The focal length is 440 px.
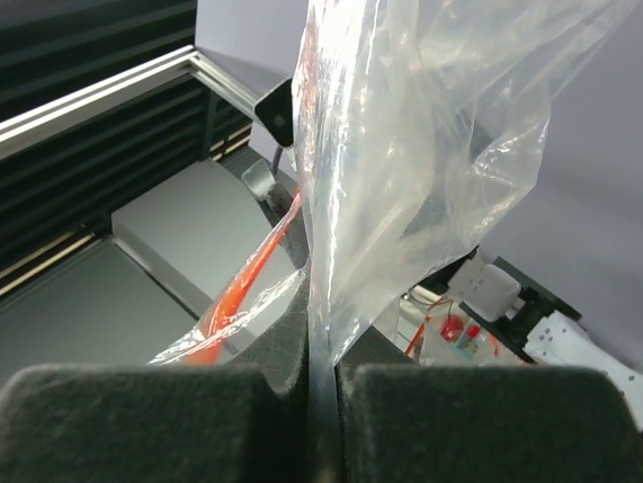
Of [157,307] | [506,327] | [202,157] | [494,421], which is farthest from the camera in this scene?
[202,157]

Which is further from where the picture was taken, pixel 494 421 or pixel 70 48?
pixel 70 48

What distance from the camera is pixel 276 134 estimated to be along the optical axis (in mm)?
342

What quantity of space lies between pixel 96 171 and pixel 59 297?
33.69 inches

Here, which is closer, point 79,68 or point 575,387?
point 575,387

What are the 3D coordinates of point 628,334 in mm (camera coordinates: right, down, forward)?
(460, 140, 651)

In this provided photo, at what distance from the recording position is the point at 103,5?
216.3 centimetres

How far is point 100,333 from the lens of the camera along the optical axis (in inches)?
109.79

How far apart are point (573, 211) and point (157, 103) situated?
9.115 ft

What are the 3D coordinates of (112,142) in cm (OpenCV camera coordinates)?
(-132.3, -62.6, 277.9)

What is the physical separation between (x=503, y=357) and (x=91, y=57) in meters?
2.467

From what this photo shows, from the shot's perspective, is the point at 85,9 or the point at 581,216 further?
the point at 85,9

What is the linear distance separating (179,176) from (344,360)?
3559 mm

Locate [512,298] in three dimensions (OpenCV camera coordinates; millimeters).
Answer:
(242, 72, 555)

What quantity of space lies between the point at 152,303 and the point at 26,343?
29.46 inches

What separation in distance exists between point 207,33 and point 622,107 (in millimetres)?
671

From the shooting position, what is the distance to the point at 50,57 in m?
2.141

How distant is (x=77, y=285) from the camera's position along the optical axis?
293.5 cm

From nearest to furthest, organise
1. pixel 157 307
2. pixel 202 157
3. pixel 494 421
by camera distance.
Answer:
pixel 494 421, pixel 157 307, pixel 202 157

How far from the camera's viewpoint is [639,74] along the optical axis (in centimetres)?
46.4

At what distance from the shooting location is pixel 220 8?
75.0cm

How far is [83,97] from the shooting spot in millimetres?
682

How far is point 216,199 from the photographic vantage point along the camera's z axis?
336.3 cm
